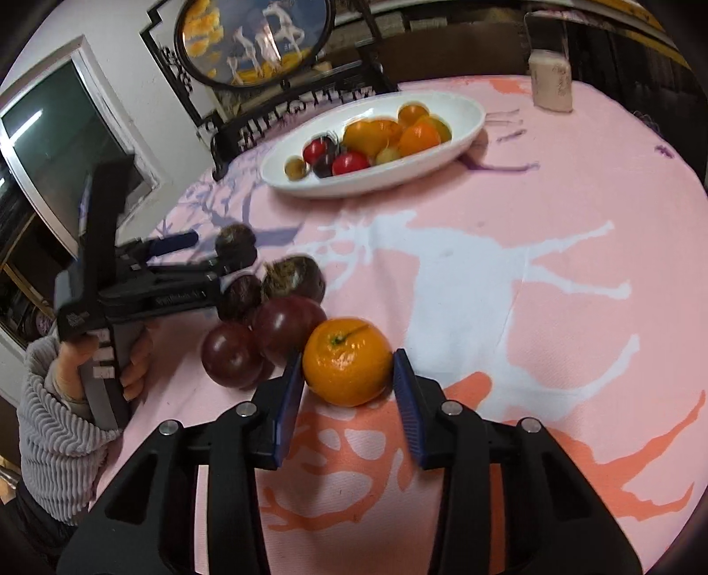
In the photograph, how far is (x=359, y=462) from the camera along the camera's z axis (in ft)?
0.33

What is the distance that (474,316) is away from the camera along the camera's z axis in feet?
0.41

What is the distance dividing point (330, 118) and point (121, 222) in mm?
1253

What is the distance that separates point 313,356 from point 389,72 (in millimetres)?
1237

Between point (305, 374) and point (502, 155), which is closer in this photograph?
point (305, 374)

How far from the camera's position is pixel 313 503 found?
9.2 centimetres

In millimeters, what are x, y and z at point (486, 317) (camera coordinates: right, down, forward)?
(68, 14, 124)

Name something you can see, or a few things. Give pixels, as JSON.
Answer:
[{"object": "round framed deer screen", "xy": [252, 35]}, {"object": "pale drink can", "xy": [550, 84]}]

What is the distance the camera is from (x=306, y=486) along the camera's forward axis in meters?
0.10

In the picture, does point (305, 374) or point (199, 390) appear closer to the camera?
point (305, 374)

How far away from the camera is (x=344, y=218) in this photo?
0.707ft

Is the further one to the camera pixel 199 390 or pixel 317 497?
pixel 199 390

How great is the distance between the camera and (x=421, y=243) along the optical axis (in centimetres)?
17.1

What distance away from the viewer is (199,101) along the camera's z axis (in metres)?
1.06

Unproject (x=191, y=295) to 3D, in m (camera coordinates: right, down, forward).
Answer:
(-0.093, 0.004, 0.140)

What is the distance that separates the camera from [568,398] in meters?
0.08

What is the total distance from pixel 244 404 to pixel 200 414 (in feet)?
0.34

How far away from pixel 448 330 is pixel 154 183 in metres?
1.55
